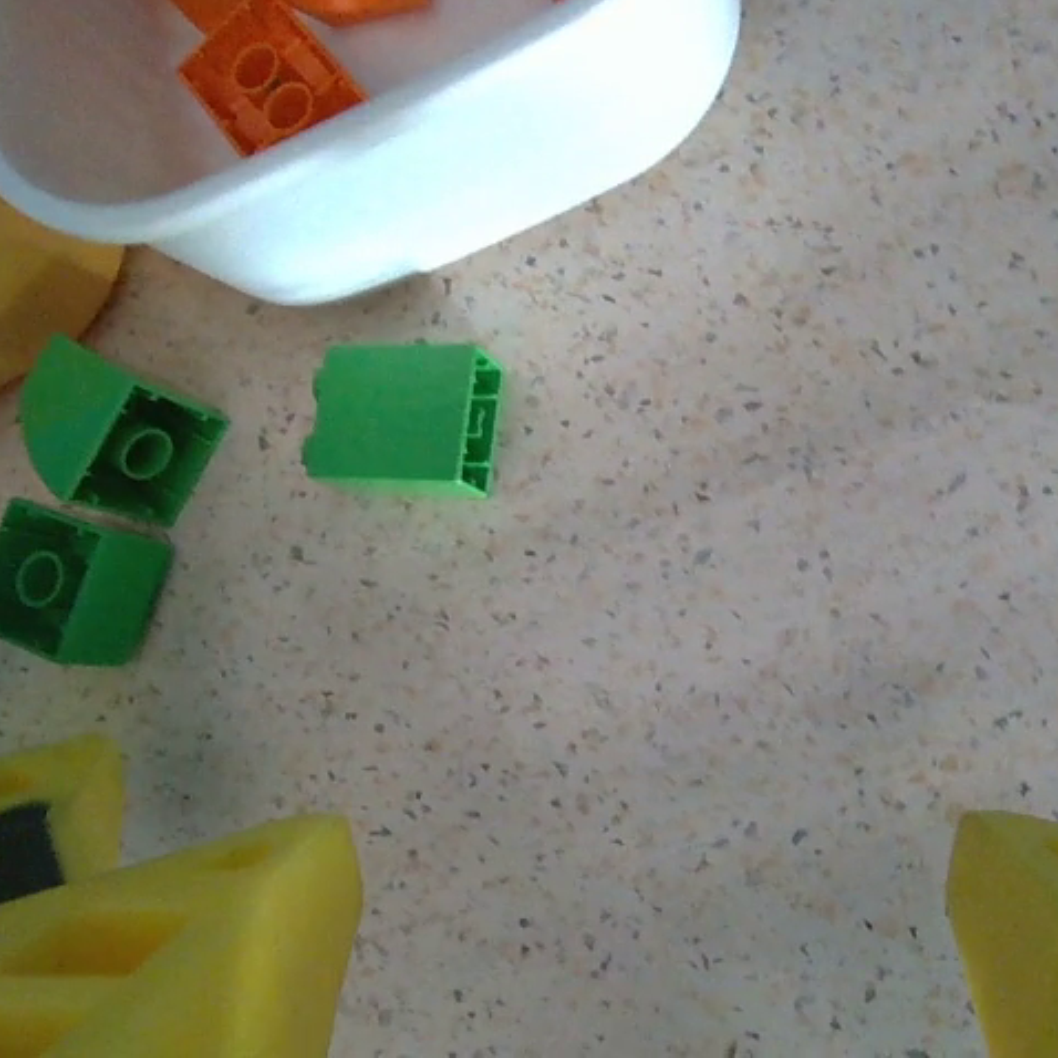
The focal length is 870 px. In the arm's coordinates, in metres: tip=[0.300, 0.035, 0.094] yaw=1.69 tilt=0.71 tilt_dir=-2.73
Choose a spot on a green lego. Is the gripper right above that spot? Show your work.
Green lego: pixel (67, 587)
Where the gripper would land: (753, 796)
Error right in the image ≈ -0.154 m
Error up in the image ≈ 0.047 m
Image right, in the arm's axes = (cos(yaw), sin(yaw)) = (cos(1.69), sin(1.69)) = (-0.119, 0.993)
Image up, in the arm's axes = (-sin(yaw), cos(yaw)) = (-0.993, -0.119)
Move = error right · image right + error up · image up = -0.154 · (-0.119, 0.993) + 0.047 · (-0.993, -0.119) = (-0.028, -0.159) m
Goal = tip + move = (0.300, 0.035) + (-0.028, -0.159) = (0.272, -0.124) m
Distance to move = √((-0.028)² + (-0.159)²) = 0.161 m
Lined up (within 0.02 m)? 0.161 ≥ 0.02, so no
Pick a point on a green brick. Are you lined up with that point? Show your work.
Green brick: pixel (406, 415)
Where the gripper would land: (753, 796)
Error right in the image ≈ -0.071 m
Error up in the image ≈ 0.081 m
Image right, in the arm's axes = (cos(yaw), sin(yaw)) = (cos(1.69), sin(1.69)) = (-0.119, 0.993)
Image up, in the arm's axes = (-sin(yaw), cos(yaw)) = (-0.993, -0.119)
Move = error right · image right + error up · image up = -0.071 · (-0.119, 0.993) + 0.081 · (-0.993, -0.119) = (-0.072, -0.080) m
Goal = tip + move = (0.300, 0.035) + (-0.072, -0.080) = (0.228, -0.045) m
Distance to move = √((-0.072)² + (-0.080)²) = 0.108 m
Lined up (within 0.02 m)? 0.108 ≥ 0.02, so no
